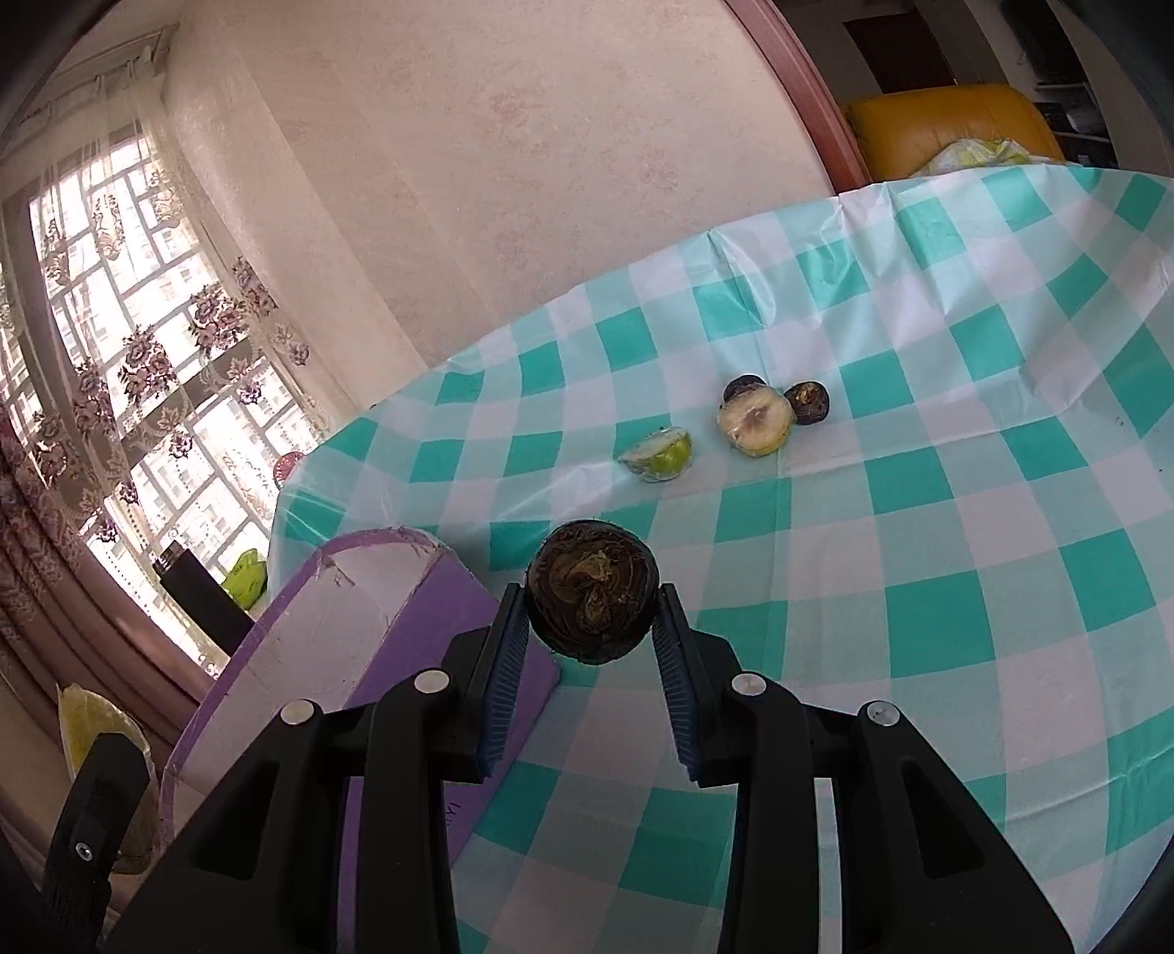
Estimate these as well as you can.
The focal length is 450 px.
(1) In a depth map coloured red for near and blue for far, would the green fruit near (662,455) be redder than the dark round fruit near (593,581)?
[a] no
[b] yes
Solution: [a] no
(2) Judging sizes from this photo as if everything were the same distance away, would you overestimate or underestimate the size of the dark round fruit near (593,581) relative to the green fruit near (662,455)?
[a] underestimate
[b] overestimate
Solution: [b] overestimate
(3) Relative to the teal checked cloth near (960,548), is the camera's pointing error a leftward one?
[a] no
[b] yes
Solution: [b] yes
